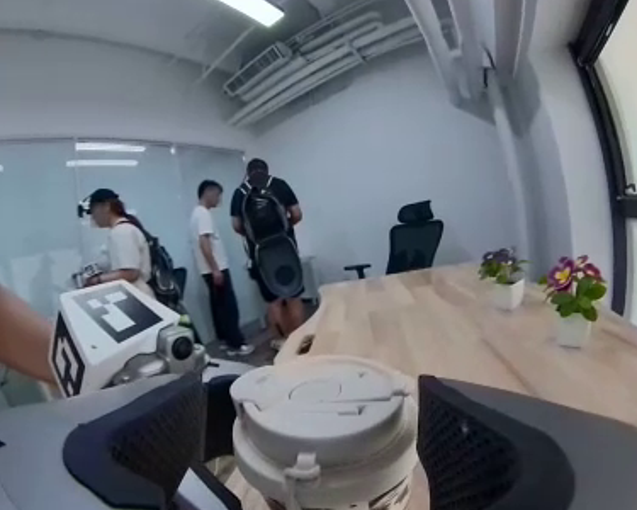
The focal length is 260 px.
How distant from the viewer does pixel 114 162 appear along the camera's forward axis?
2.146 metres

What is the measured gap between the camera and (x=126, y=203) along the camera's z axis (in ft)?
7.460

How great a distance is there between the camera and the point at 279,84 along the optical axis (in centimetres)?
272.6

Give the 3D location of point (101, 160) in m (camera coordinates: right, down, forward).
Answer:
(-2.203, -0.973, 2.025)

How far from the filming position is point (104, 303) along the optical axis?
0.143m

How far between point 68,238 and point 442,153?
3729 mm

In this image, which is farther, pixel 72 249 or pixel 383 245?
pixel 383 245

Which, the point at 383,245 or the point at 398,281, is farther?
the point at 383,245

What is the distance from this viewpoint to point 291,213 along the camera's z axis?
2163 mm

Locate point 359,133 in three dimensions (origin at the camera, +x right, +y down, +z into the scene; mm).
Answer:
(488, -1417, 2836)

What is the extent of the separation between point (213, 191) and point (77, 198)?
137.1 cm

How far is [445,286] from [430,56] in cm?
266.3

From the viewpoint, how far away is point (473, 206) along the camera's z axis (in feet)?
7.624

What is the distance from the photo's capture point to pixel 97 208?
1230 mm

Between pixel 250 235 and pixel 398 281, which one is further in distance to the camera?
pixel 250 235

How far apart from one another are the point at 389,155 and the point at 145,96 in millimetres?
2875

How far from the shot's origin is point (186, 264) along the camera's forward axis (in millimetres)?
2840

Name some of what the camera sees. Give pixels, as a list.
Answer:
- lid [323, 425]
